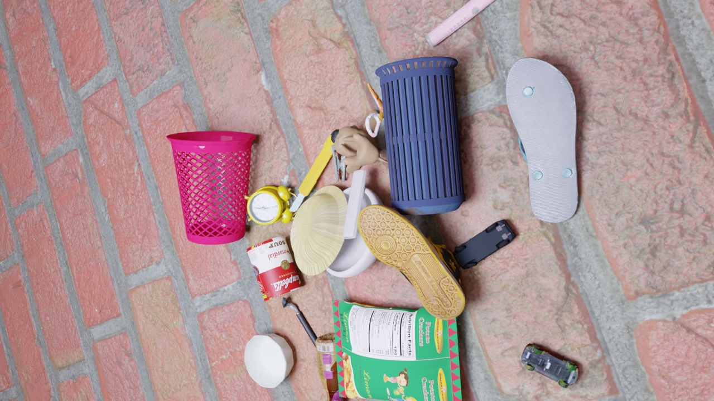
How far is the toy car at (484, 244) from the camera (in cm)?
88.6
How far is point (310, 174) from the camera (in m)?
1.043
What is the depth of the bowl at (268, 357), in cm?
113.0
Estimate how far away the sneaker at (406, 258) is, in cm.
89.1
